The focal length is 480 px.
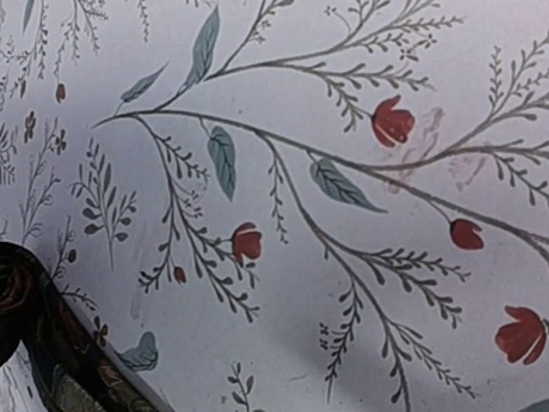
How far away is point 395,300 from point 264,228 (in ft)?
0.14

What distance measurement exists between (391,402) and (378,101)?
0.07 meters

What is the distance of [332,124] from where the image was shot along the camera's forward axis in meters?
0.12

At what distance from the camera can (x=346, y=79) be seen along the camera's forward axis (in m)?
0.12

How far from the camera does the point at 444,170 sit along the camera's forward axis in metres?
0.10

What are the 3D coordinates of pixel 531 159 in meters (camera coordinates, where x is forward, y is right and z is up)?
(0.089, 0.053, 0.010)

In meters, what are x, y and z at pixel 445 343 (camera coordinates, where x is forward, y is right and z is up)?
(0.097, 0.038, -0.030)

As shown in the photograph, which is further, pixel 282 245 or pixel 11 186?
pixel 11 186

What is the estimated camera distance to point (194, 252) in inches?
5.85

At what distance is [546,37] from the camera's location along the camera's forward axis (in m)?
0.09

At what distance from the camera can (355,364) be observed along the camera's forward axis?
0.11 meters

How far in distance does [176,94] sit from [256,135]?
41mm

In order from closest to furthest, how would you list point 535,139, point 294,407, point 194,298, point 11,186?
point 535,139 < point 294,407 < point 194,298 < point 11,186

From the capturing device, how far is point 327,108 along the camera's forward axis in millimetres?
121

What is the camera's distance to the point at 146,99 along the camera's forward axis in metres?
0.17

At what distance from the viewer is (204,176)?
148mm

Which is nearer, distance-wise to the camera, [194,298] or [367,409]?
[367,409]

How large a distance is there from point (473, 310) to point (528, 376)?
0.02 meters

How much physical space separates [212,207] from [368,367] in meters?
0.07

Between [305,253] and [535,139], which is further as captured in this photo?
[305,253]

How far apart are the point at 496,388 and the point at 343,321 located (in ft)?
0.13

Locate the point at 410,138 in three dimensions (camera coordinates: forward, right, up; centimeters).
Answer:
(10.6, 3.1, 1.6)

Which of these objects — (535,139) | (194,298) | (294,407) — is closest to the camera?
(535,139)
